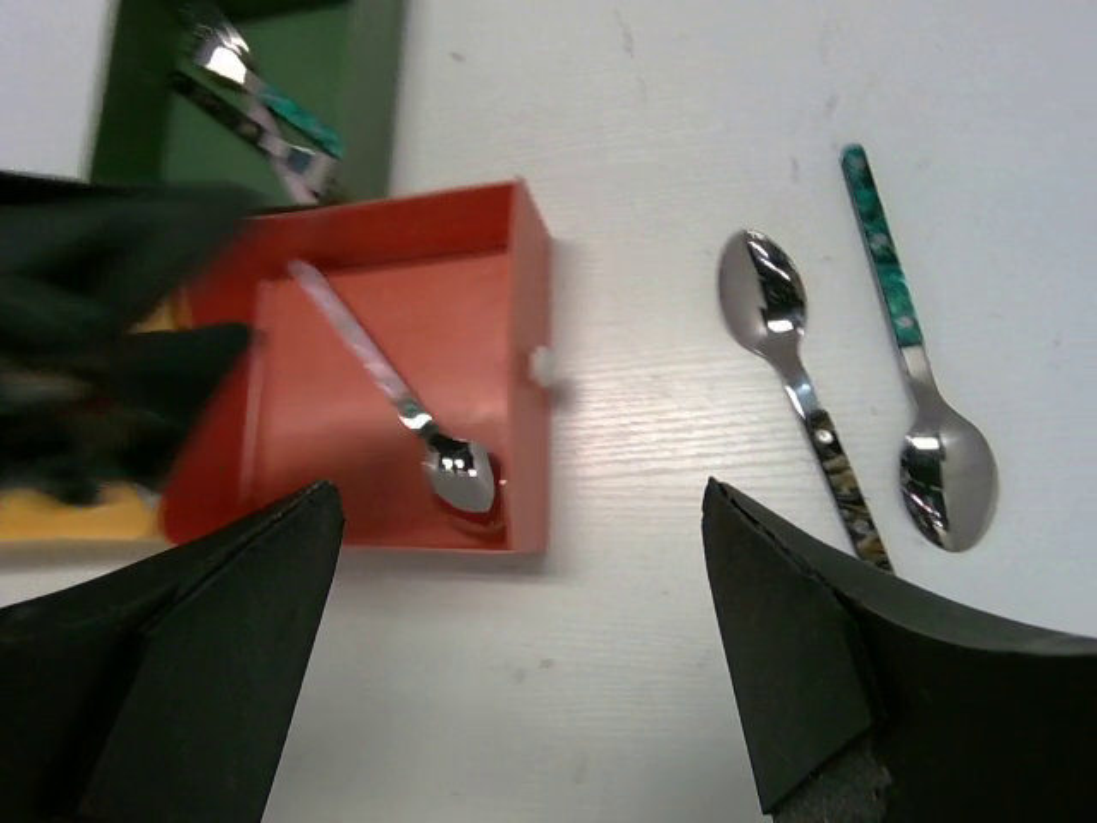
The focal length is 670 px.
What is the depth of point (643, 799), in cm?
32.3
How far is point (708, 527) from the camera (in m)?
0.145
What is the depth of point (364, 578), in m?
0.380
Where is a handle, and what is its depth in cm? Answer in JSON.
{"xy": [854, 162], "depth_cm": 35.2}
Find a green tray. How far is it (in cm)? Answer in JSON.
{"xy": [329, 52], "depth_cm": 45.8}
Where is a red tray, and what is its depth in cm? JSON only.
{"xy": [439, 273], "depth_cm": 40.4}
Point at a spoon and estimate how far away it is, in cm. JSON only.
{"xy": [763, 300], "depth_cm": 33.5}
